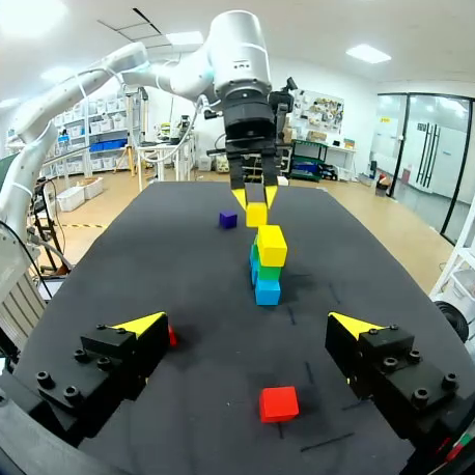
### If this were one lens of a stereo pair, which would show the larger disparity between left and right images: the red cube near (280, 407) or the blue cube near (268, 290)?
The red cube

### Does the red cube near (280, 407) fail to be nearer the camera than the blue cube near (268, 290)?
No

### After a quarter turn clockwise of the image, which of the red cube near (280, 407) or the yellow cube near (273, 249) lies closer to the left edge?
The red cube

